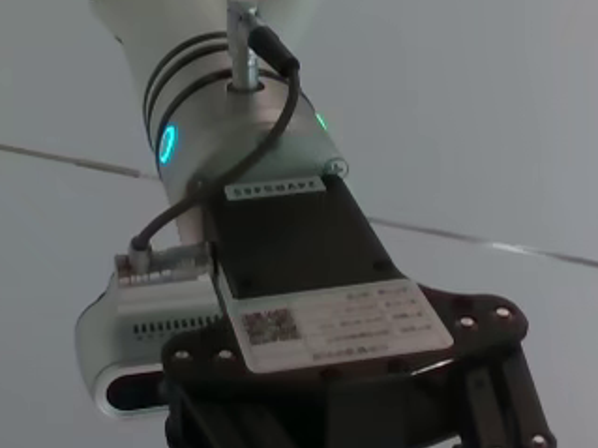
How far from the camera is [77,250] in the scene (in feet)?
2.565

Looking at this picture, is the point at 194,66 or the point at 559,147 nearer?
the point at 194,66

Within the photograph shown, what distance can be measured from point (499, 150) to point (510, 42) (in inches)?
3.06

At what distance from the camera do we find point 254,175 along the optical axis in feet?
1.235

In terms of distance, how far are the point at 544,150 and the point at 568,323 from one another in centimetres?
13.2

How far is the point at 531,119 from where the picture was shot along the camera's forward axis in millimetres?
816

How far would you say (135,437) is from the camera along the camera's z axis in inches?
32.65

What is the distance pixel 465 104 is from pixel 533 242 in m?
0.118

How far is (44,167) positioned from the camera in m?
0.762

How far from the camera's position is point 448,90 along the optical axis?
0.797 m

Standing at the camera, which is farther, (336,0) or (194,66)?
(336,0)

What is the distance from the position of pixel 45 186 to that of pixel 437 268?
28.7 cm

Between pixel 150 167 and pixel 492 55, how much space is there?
249mm

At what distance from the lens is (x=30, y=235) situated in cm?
77.3

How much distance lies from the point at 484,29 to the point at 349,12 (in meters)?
0.096

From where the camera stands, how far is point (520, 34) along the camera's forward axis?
2.607 ft

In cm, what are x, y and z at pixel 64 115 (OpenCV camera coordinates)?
(-15.8, -7.3, 75.3)

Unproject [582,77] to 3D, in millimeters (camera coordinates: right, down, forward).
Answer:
(198, -104, 814)

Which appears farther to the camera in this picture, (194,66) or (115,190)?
(115,190)

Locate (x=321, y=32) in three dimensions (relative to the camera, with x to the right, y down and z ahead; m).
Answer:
(0.016, -0.130, 0.765)

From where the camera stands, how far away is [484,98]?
0.804 metres
